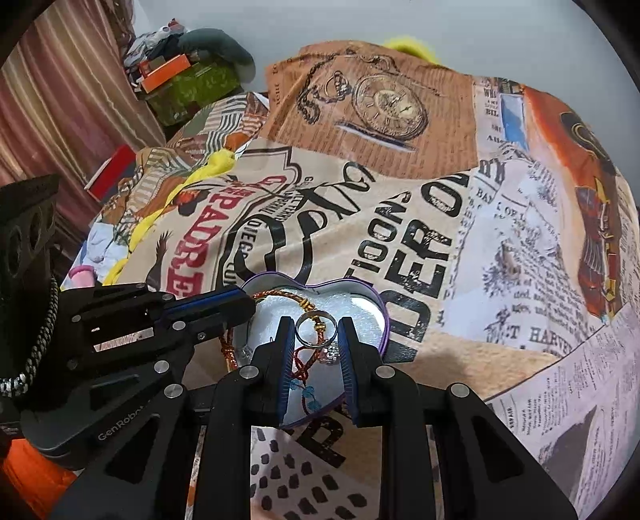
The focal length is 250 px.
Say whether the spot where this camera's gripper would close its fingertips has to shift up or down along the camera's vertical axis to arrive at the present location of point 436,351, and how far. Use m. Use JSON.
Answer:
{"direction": "down", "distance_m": 0.020}

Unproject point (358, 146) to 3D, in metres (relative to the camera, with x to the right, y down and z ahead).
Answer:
(0.066, -0.169, 0.319)

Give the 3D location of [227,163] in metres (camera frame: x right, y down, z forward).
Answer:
(-0.153, -0.183, 0.401)

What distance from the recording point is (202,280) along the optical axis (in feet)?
0.69

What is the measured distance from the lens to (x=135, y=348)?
84mm

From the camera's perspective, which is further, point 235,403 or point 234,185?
point 234,185

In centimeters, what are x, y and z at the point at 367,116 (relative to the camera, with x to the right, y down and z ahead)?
(8.5, -22.7, 32.2)

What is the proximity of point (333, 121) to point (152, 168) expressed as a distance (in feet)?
2.18

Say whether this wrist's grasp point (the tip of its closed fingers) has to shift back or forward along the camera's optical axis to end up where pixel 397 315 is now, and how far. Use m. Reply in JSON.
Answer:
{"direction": "forward", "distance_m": 0.030}

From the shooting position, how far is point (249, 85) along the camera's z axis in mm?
1282

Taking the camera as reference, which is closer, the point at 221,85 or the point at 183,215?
the point at 183,215

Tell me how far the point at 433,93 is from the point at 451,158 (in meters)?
0.17

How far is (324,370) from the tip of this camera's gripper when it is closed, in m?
0.03

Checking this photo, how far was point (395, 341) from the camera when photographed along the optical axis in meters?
0.15

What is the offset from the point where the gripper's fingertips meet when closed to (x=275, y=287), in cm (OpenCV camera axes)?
(-2.6, -2.1, 3.8)

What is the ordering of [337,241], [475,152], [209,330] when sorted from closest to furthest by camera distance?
1. [209,330]
2. [337,241]
3. [475,152]

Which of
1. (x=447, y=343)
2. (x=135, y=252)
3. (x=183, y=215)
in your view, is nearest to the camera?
(x=447, y=343)

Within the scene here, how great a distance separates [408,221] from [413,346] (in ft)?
0.31

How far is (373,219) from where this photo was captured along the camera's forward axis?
0.615 feet

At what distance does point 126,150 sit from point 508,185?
49.14 inches

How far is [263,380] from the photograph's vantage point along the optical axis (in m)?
0.08

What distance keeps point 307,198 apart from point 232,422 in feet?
0.78

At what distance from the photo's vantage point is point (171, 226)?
0.767 feet

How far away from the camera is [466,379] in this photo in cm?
11.5

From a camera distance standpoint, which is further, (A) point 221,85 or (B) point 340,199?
(A) point 221,85

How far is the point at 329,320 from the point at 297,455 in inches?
3.65

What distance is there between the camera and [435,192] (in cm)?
18.8
